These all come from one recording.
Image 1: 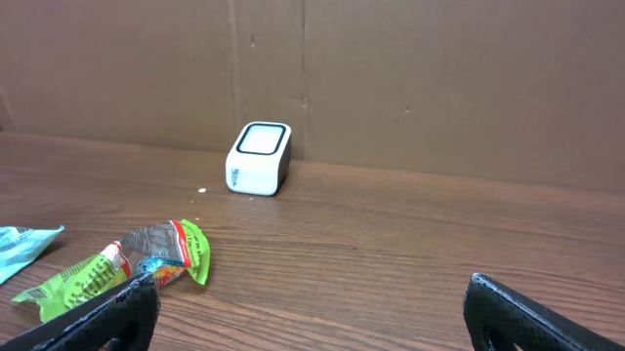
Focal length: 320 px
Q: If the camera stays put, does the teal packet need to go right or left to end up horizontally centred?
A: Right
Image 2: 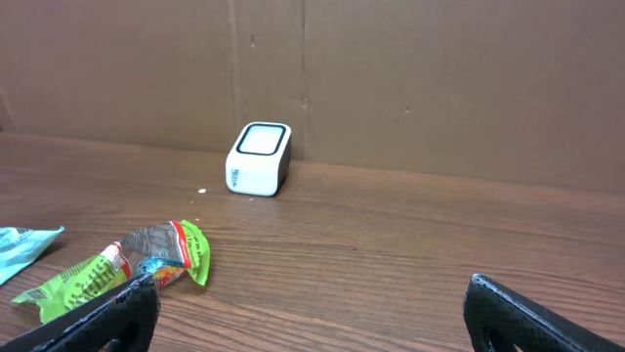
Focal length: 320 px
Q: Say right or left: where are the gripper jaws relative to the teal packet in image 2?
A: Right
